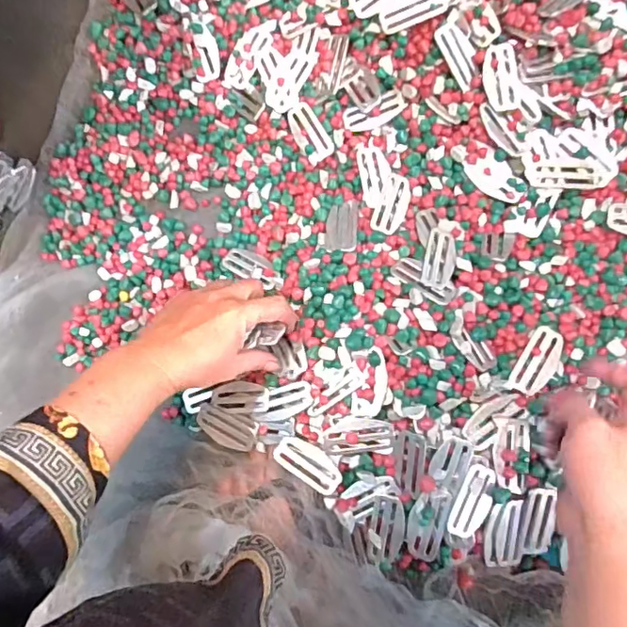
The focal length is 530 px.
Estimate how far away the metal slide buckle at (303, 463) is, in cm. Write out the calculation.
Edges: (279, 442), (339, 485)
Physical size: about 6.4 cm
Apparent size = sqrt((339 - 279)^2 + (485 - 442)^2) = 74 px
Distance from the camera = focal length * physical size / apparent size = 530 * 6.4 / 74 = 45.8 cm
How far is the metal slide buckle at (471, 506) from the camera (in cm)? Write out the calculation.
Edges: (488, 467), (458, 538)
Physical size: about 6.3 cm
Apparent size = sqrt((488 - 458)^2 + (538 - 467)^2) = 77 px
Distance from the camera = focal length * physical size / apparent size = 530 * 6.3 / 77 = 43.4 cm
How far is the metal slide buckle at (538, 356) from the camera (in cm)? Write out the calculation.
Edges: (555, 331), (521, 393)
Physical size: about 6.0 cm
Apparent size = sqrt((555 - 521)^2 + (393 - 331)^2) = 71 px
Distance from the camera = focal length * physical size / apparent size = 530 * 6.0 / 71 = 44.8 cm
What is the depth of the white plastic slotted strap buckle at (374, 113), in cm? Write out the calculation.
Edges: (344, 126), (404, 100)
Physical size: about 6.2 cm
Apparent size = sqrt((404 - 344)^2 + (126 - 100)^2) = 65 px
Distance from the camera = focal length * physical size / apparent size = 530 * 6.2 / 65 = 50.6 cm
